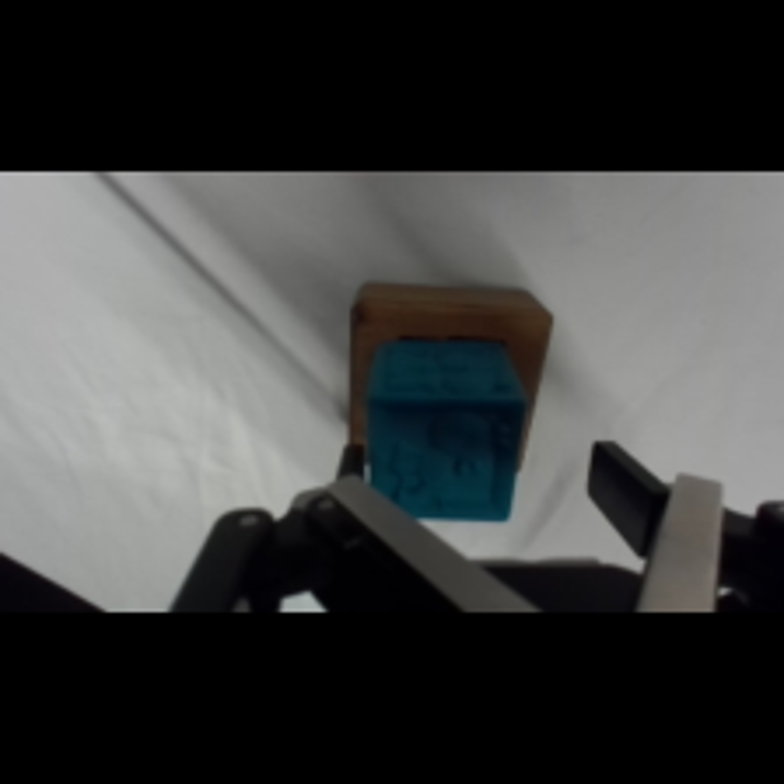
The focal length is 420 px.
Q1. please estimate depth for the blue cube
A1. The depth is 5.5 inches.

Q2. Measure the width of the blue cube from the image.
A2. I'd put it at 2.1 inches.

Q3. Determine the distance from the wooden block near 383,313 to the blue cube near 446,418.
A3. approx 2.5 inches

